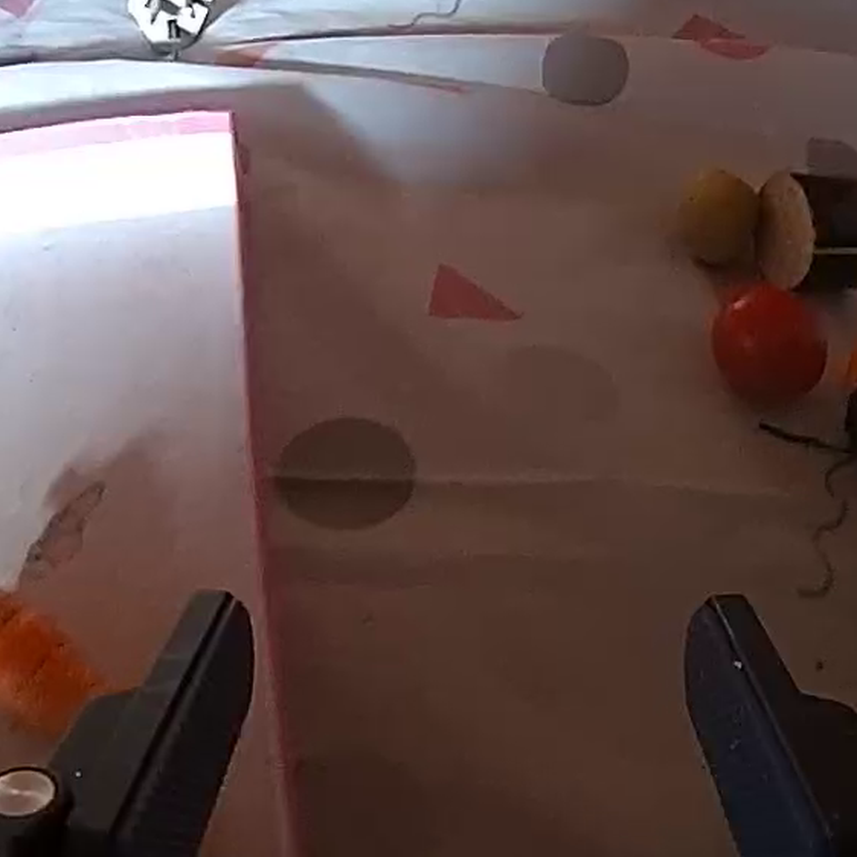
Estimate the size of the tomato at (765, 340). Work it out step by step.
Physical size ≈ 3.1 cm
Edge pixels: (743, 288), (791, 398)
Size in pixels = √((791 - 743)² + (398 - 288)²) = 120 px
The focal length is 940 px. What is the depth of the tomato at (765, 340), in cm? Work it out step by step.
Distance from the camera = focal length · physical size / size in pixels = 940 · 3.1 / 120 = 24.3 cm
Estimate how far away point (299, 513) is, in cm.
19.5
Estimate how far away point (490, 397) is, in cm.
22.4
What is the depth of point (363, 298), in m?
0.24
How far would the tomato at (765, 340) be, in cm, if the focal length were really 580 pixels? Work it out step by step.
Distance from the camera = focal length · physical size / size in pixels = 580 · 3.1 / 120 = 15.0 cm
